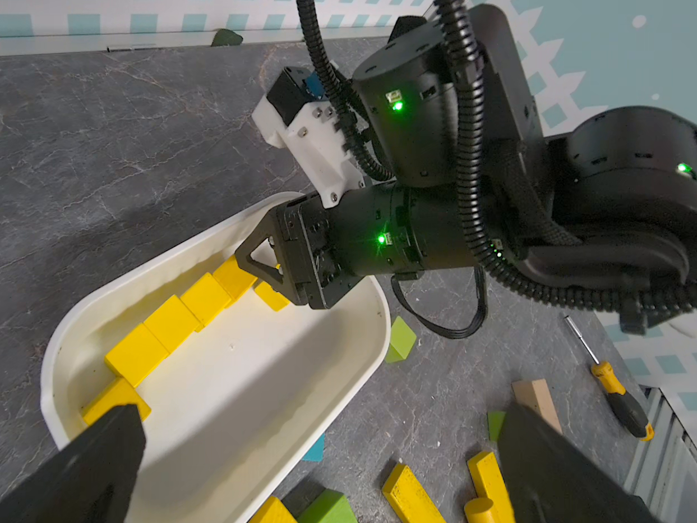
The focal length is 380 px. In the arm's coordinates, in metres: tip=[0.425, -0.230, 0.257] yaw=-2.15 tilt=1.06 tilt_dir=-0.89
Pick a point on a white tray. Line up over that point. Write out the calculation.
White tray: pixel (254, 385)
Where the gripper would land: (166, 436)
Gap right in the picture ≈ 0.065 m
Gap up in the picture ≈ 0.035 m
Picture right, in the arm's axes = (cos(yaw), sin(yaw)) = (cos(-2.15), sin(-2.15)) = (-0.547, -0.837)
Picture up, in the arm's axes = (-sin(yaw), cos(yaw)) = (0.837, -0.547)
Move = gap right × picture right + gap up × picture up = 0.065 × (-0.547, -0.837) + 0.035 × (0.837, -0.547) = (-0.006, -0.074) m
Goal = tip + move = (0.425, -0.230) + (-0.006, -0.074) = (0.419, -0.304) m
Length of the move = √((-0.006)² + (-0.074)²) = 0.074 m
Already lined up (within 0.02 m)? 0.074 ≥ 0.02, so no
